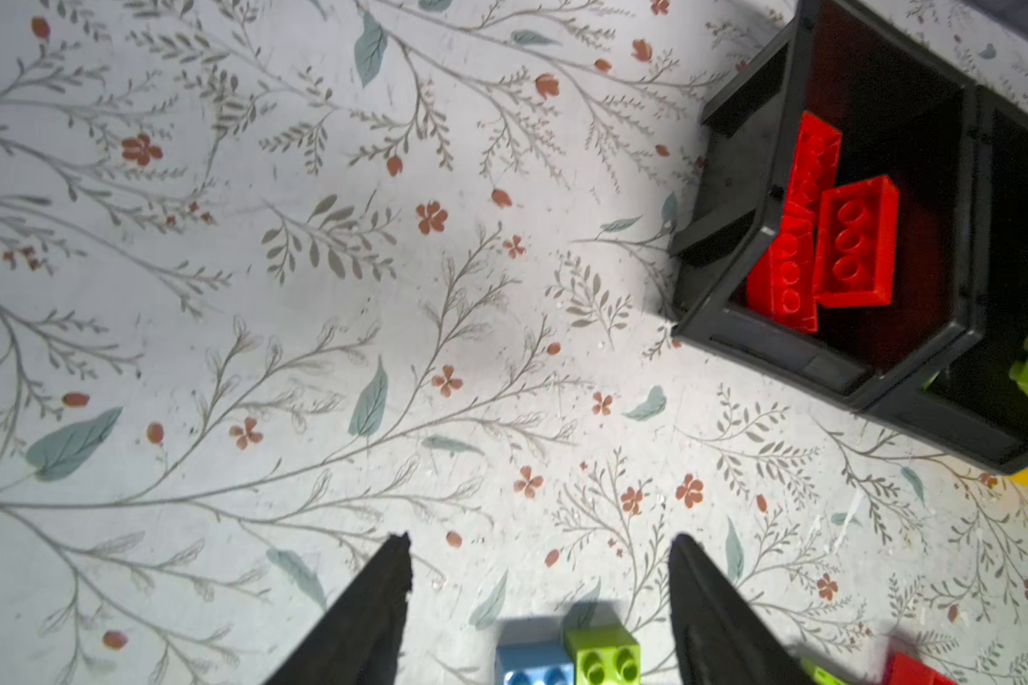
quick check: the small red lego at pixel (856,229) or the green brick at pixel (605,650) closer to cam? The green brick.
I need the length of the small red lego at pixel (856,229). Approx. 68mm.
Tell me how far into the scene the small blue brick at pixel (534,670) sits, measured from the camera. Approx. 180mm.
